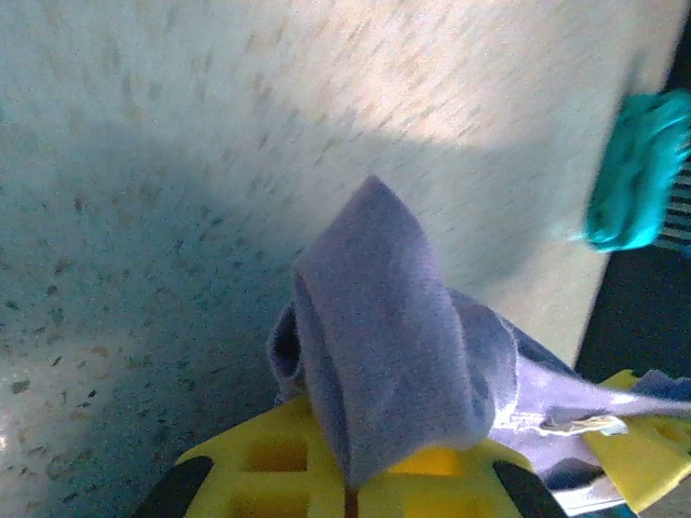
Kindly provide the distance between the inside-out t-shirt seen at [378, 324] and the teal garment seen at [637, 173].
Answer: 42.0 centimetres
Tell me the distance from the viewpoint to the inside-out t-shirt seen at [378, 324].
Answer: 6.4 centimetres
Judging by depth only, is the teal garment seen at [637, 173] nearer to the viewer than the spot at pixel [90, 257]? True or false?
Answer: false
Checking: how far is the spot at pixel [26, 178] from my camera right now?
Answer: 7.3 centimetres
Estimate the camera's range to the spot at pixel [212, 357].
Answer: 11.6 centimetres
